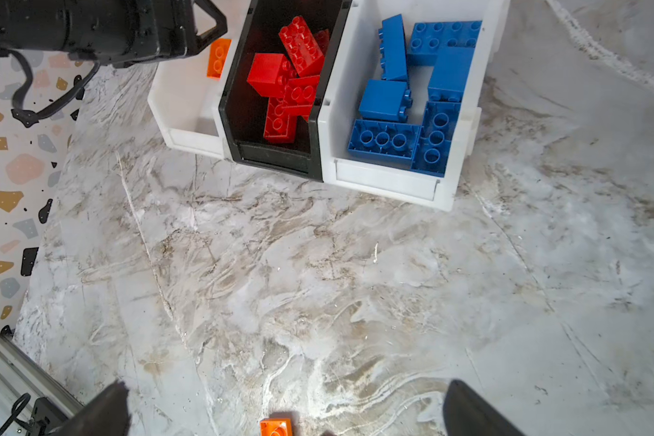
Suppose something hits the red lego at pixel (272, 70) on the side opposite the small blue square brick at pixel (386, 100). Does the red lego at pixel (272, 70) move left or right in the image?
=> right
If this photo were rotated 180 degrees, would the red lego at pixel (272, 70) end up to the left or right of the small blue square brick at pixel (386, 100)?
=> right
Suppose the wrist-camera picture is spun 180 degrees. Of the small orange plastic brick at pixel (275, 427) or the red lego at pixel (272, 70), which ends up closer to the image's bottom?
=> the red lego
